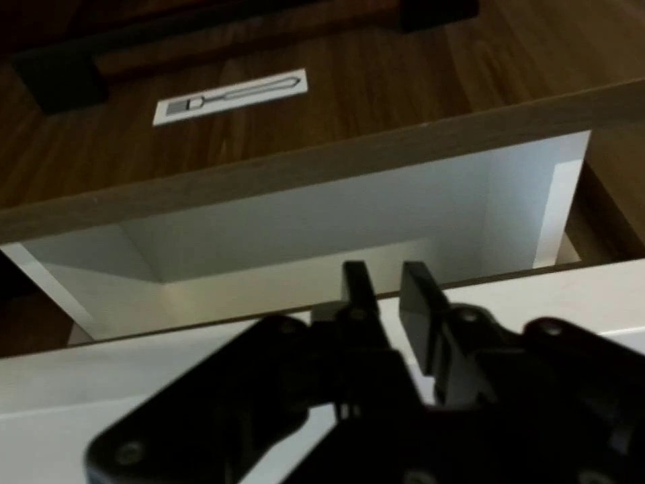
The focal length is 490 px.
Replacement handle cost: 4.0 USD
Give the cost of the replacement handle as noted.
4.0 USD
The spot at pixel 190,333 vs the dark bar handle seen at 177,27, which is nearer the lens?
dark bar handle seen at 177,27
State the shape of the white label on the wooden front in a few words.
A long, thin rectangle
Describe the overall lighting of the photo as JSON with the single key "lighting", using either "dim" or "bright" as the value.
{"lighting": "dim"}
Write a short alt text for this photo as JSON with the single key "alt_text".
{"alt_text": "A black gripper in front of an open, empty drawer with a white interior and a wood-grain front"}
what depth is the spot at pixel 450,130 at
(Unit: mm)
192
